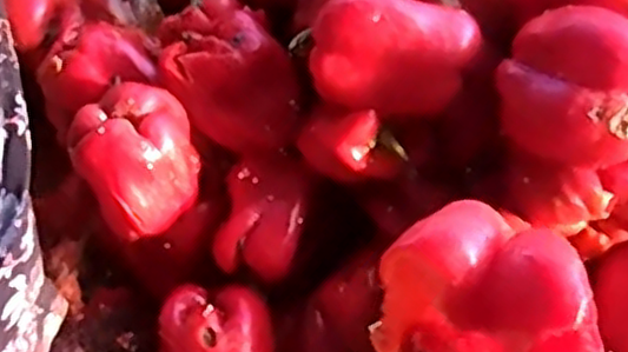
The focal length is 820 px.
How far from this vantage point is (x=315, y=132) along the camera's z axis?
592mm

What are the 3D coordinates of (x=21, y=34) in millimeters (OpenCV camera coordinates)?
(-253, -122, 706)

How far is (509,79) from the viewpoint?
20.43 inches

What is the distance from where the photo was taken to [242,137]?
0.630 meters

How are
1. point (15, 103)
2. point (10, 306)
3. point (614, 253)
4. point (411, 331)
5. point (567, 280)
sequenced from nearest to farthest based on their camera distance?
point (567, 280), point (411, 331), point (15, 103), point (10, 306), point (614, 253)

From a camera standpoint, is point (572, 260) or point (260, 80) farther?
point (260, 80)

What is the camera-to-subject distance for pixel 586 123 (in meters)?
0.487

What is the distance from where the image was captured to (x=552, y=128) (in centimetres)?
50.0

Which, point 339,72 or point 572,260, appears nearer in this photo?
point 572,260

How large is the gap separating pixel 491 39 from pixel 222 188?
23.4cm

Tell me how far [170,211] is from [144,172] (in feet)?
0.138

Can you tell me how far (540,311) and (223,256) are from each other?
40.9cm

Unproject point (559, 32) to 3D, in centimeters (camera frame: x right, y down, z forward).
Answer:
(14.9, -8.7, 50.6)

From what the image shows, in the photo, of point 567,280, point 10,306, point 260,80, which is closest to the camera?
point 567,280

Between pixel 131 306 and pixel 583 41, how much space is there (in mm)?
407

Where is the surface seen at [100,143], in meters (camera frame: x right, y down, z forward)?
(-0.154, -0.024, 0.585)

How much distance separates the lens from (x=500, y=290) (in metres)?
0.237

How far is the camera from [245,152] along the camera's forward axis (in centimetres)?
63.5

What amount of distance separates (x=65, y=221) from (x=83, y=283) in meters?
0.074

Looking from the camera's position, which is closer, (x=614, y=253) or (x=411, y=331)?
(x=411, y=331)

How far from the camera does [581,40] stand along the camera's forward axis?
0.496 meters

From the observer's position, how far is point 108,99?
0.621 metres

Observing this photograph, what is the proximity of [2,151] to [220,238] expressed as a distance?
25.8 centimetres
